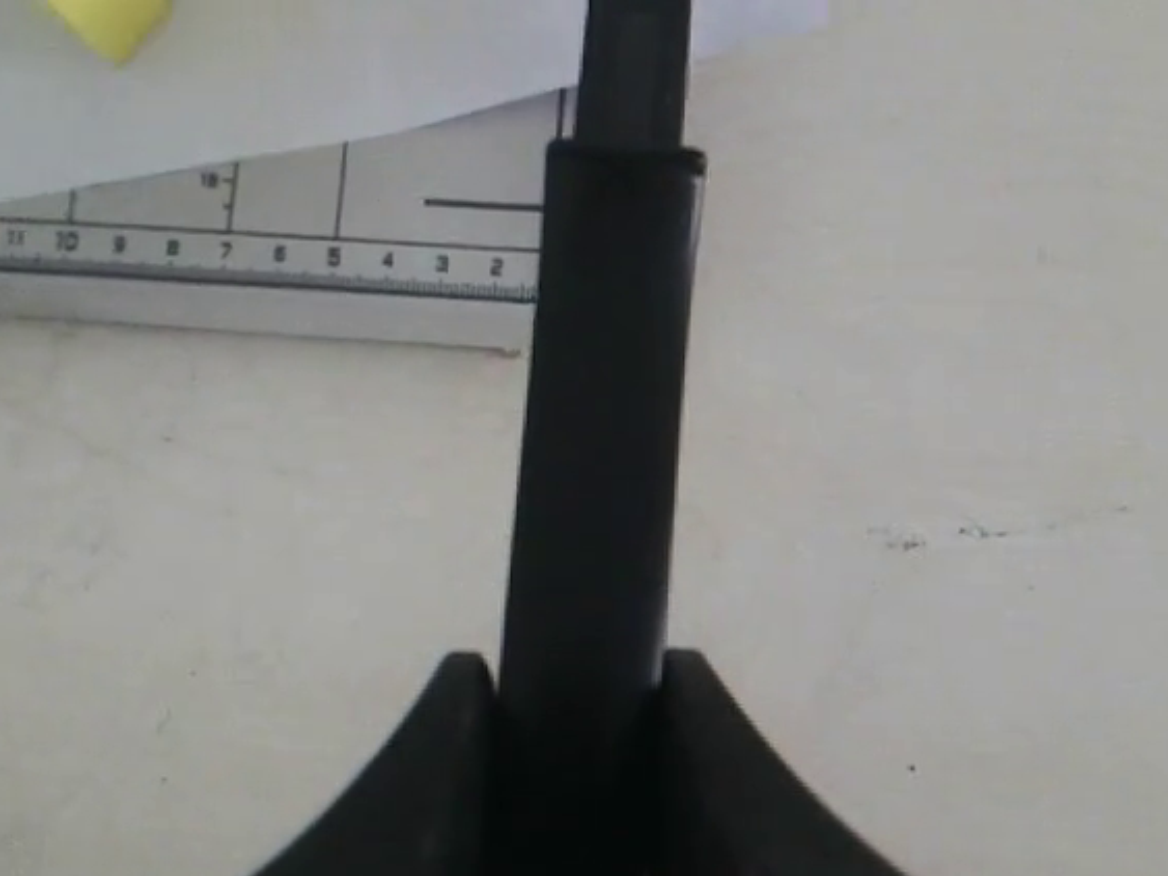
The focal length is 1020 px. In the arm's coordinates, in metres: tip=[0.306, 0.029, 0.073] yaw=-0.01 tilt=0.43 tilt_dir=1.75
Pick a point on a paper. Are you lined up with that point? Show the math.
Paper: at (23, 115)
Going straight down, the gripper lands at: (569, 733)
Gap right in the picture ≈ -0.110 m
Gap up in the picture ≈ 0.102 m
Picture right, in the arm's axes = (cos(yaw), sin(yaw)) = (cos(-0.01), sin(-0.01)) = (1.000, -0.010)
Picture up, in the arm's axes = (-sin(yaw), cos(yaw)) = (0.010, 1.000)
Move = gap right × picture right + gap up × picture up = -0.110 × (1.000, -0.010) + 0.102 × (0.010, 1.000) = (-0.109, 0.103) m
Goal = tip + move = (0.306, 0.029) + (-0.109, 0.103) = (0.197, 0.132) m
Length of the move = √((-0.109)² + 0.103²) = 0.150 m
Lined up (within 0.02 m)? 0.150 ≥ 0.02, so no
